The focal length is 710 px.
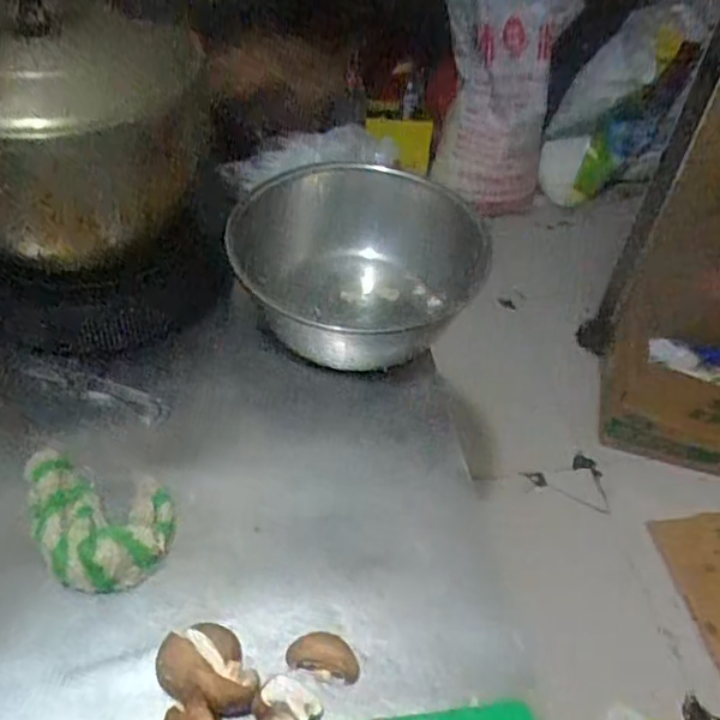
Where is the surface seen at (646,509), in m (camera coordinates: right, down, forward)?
(0.697, 0.364, 1.718)

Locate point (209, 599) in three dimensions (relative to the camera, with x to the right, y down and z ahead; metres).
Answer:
(-0.134, 0.213, 0.628)

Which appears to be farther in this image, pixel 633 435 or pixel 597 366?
pixel 597 366

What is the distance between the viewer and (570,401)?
188.0 centimetres

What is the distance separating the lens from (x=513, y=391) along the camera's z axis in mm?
1883

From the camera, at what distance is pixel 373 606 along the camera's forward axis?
641mm

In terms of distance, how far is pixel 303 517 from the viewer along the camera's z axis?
0.708 m

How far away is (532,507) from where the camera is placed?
1710mm

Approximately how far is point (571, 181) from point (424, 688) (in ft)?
7.365

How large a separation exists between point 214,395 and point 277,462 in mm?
106

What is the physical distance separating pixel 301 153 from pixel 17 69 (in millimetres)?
456

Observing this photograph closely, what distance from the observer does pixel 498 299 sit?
208.4cm

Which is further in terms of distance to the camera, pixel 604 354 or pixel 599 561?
pixel 604 354

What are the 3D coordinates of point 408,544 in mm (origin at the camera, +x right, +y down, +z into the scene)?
(48, 181, 693)

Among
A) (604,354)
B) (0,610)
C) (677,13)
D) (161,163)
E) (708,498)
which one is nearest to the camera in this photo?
(0,610)

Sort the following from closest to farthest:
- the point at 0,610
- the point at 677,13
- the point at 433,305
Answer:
the point at 0,610 < the point at 433,305 < the point at 677,13

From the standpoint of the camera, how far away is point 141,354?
0.789 m

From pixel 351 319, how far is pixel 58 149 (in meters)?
0.398

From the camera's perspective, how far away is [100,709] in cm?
57.3

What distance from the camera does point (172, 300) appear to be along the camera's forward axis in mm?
792

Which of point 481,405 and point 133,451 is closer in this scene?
point 133,451

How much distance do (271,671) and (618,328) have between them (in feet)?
5.022

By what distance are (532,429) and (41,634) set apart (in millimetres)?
1432
